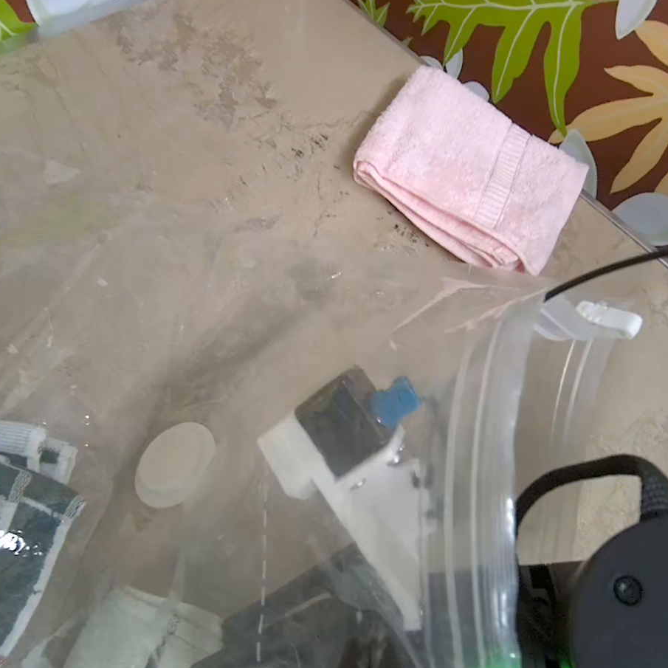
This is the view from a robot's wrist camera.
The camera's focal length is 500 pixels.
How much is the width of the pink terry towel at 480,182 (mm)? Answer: 191 mm
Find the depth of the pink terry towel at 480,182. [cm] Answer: 45.5 cm
